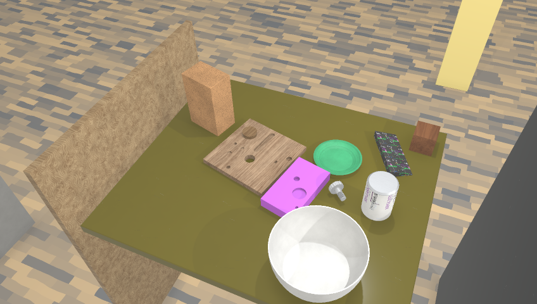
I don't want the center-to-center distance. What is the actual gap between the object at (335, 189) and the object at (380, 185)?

1.6 in

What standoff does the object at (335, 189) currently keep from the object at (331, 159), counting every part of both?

1.3 in

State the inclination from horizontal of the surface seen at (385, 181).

0°

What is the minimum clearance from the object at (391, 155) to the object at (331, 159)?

2.3 in

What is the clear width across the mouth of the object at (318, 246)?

8.1 in

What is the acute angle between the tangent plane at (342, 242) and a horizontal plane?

63°

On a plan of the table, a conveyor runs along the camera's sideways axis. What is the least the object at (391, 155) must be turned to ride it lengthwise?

85°

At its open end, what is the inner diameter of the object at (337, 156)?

4.9 in

